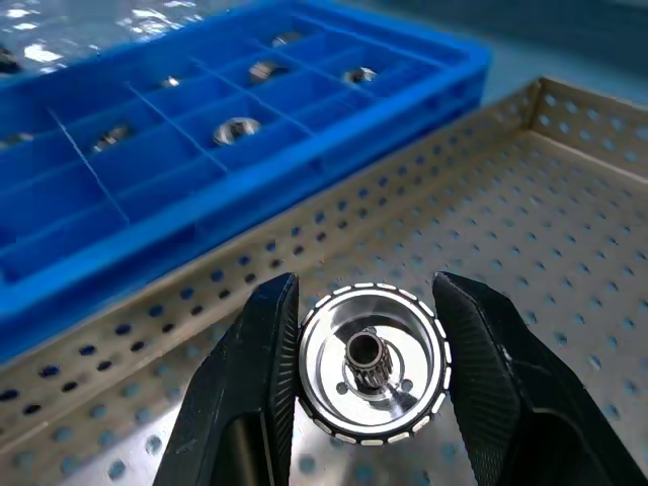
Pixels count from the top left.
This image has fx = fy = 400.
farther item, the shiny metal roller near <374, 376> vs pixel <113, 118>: pixel <113, 118>
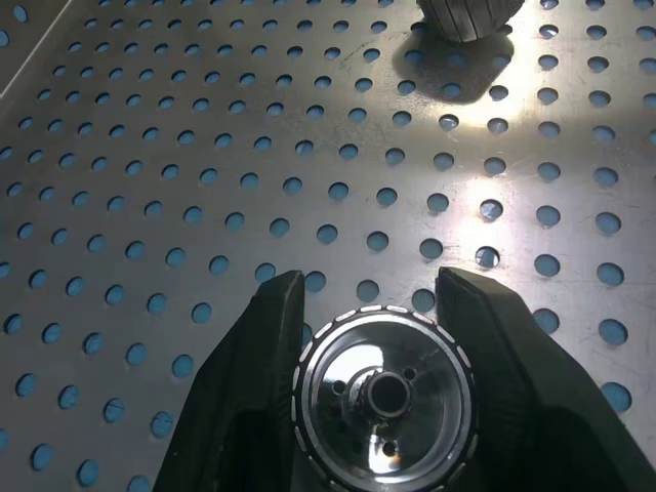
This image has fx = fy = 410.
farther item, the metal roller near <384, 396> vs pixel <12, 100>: pixel <12, 100>
